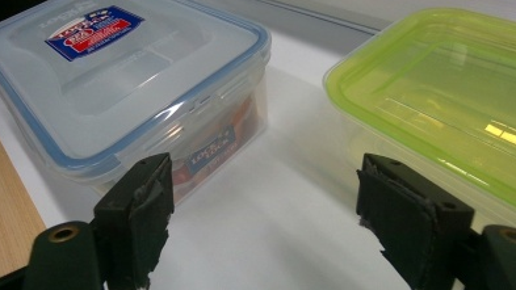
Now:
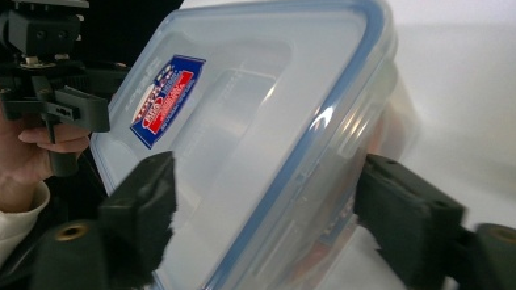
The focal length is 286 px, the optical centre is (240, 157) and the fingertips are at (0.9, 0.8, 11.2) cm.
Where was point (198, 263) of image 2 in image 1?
[98, 139]
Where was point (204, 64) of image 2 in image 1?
[142, 21]
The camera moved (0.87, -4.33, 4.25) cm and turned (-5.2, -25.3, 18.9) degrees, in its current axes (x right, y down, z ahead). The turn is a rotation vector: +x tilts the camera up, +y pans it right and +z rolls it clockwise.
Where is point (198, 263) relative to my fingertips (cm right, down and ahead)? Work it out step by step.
In image 1: (98, 139)
Lens distortion: small
Corrected for the turn = (98, 139) rotated by (5.2, 25.3, -18.9) degrees = (230, 139)
Disparity in y = 139 - 263 = -124 px
Pixels from centre = 139 - 157 = -18 px
Depth = (focal length × move down - pixels from centre × move ahead) / disparity = (286 × (-4.33) - (-18) × 4.25) / (-124) = (-1238.38 - (-76.5)) / (-124) = -1161.88 / (-124) = 9.4 cm
Right of the camera = (x - centre x) × depth / focal length = (198 - 240) × 9.4 / 286 = -1.4 cm
Down from the camera = (y - centre y) × depth / focal length = (263 - 157) × 9.4 / 286 = 3.5 cm
Offset = (right, down, depth) - fingertips = (-1.4, 3.5, 9.4) - (0.9, 0.8, 11.2) = (-2.3, 2.7, -1.8) cm
If I closed now, would that point be between the fingertips? no
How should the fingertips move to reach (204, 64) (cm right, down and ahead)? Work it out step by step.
In image 1: (142, 21)
Lens distortion: small
Corrected for the turn = (142, 21) rotated by (5.2, 25.3, -18.9) degrees = (227, 18)
Disparity in y = 18 - 64 = -46 px
Pixels from centre = 18 - 157 = -139 px
Depth = (focal length × move down - pixels from centre × move ahead) / disparity = (286 × (-4.33) - (-139) × 4.25) / (-46) = (-1238.38 - (-590.75)) / (-46) = -647.63 / (-46) = 14.1 cm
Right of the camera = (x - centre x) × depth / focal length = (204 - 240) × 14.1 / 286 = -1.8 cm
Down from the camera = (y - centre y) × depth / focal length = (64 - 157) × 14.1 / 286 = -4.6 cm
Offset = (right, down, depth) - fingertips = (-1.8, -4.6, 14.1) - (0.9, 0.8, 11.2) = (-2.7, -5.4, 2.9) cm
If I closed now, would that point be between the fingertips? no
